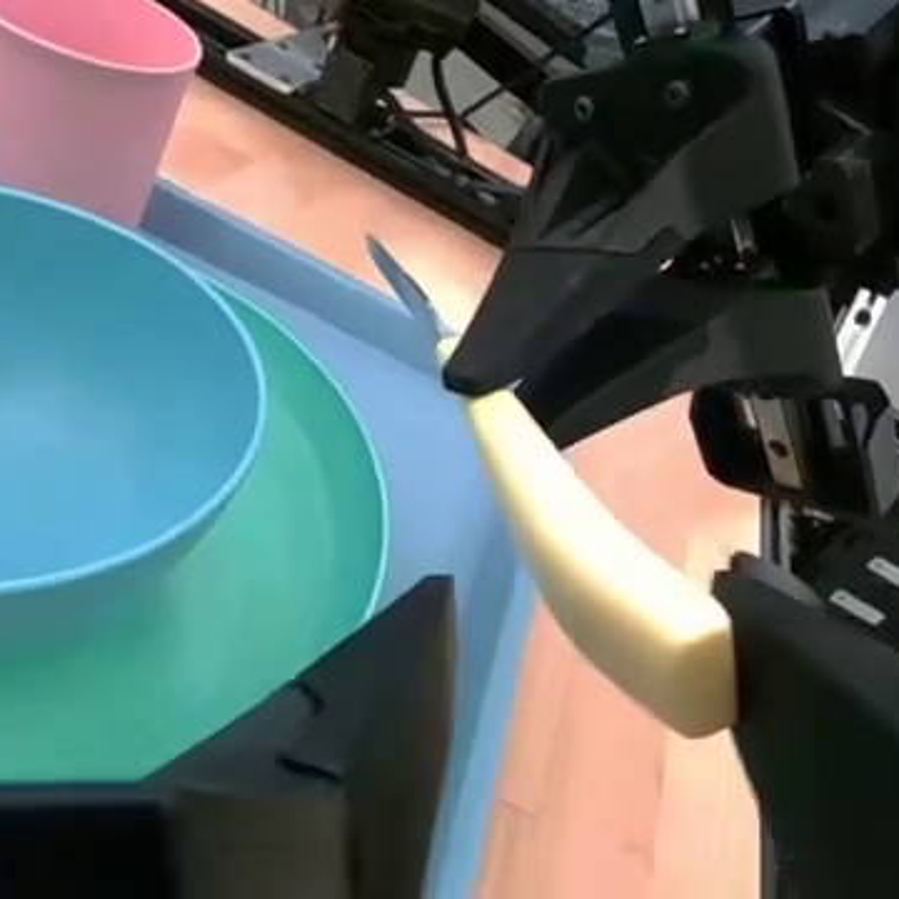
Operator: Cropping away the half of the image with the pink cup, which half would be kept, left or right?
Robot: right
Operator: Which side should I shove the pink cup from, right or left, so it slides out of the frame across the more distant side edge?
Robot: left
